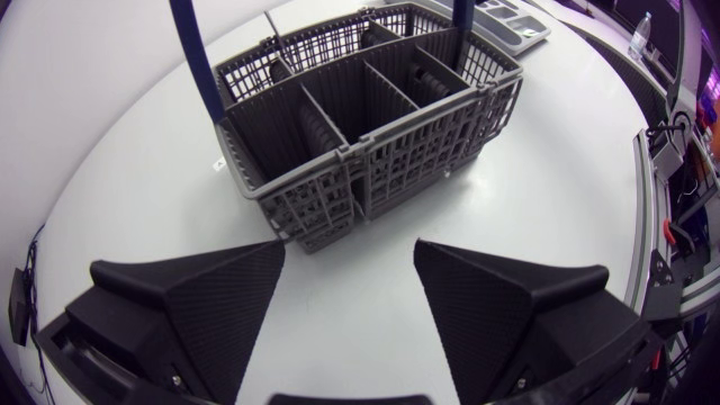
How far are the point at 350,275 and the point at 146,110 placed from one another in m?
0.482

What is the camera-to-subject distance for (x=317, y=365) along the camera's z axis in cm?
16.7

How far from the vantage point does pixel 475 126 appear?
0.584ft

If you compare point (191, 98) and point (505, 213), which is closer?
point (505, 213)

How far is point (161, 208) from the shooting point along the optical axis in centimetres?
25.2

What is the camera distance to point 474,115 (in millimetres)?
161

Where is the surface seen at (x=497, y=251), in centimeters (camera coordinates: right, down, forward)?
(13.6, 6.2, 20.0)

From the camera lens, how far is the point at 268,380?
0.521ft

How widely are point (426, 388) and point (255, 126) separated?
0.802ft

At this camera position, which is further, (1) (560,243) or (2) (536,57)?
(2) (536,57)

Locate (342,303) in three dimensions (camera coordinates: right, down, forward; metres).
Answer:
(-0.006, 0.098, 0.193)

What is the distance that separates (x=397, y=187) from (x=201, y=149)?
0.257 m

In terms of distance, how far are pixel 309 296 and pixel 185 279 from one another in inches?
6.70

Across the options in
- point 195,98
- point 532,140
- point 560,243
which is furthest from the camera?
point 195,98

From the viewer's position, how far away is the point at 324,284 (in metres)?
0.202

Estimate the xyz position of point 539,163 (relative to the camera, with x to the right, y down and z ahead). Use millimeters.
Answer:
(227, -24, 242)

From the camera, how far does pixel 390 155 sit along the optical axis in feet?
0.486

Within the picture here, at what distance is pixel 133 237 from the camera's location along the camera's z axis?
23.4 centimetres

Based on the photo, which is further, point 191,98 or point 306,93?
point 191,98

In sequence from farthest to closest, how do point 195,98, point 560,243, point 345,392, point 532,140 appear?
1. point 195,98
2. point 532,140
3. point 560,243
4. point 345,392

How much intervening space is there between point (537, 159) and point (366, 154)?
0.246 meters

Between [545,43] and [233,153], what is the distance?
672 millimetres

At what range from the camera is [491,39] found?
13.31 inches
